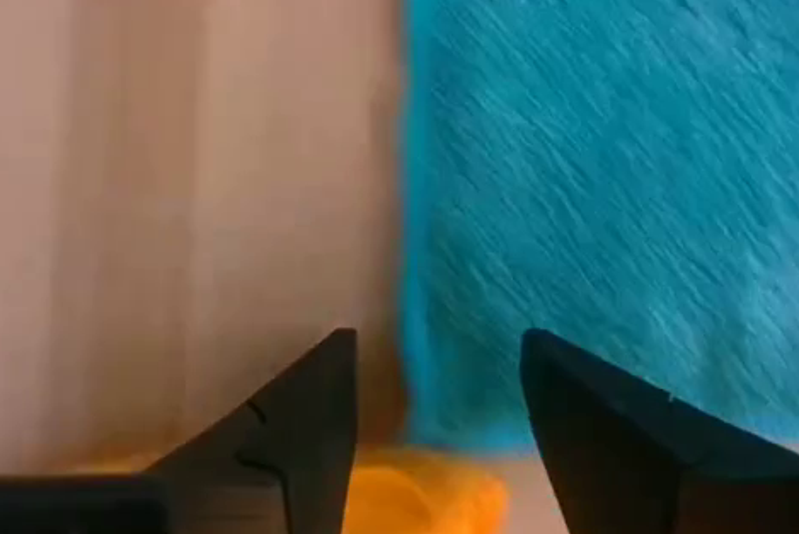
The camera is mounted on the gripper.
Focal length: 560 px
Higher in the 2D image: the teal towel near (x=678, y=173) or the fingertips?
the teal towel near (x=678, y=173)

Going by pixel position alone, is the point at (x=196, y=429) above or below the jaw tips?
below

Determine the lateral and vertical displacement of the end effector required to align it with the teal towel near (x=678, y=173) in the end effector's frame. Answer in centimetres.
right by 5.1, up by 3.1

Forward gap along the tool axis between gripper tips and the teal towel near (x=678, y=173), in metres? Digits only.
0.026

